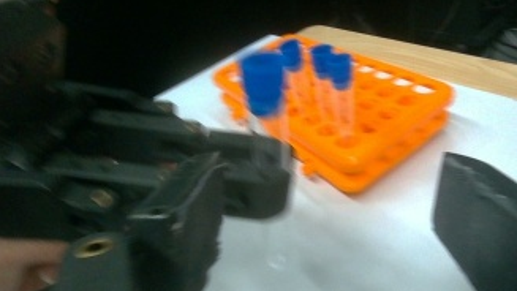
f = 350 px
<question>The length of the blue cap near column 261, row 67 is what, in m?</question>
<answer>0.022 m</answer>
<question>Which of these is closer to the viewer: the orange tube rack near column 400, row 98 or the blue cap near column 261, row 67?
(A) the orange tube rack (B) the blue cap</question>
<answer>B</answer>
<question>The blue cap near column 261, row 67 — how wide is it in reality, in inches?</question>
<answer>0.5 in</answer>
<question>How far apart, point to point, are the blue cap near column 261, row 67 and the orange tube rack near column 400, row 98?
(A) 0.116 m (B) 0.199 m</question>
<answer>B</answer>
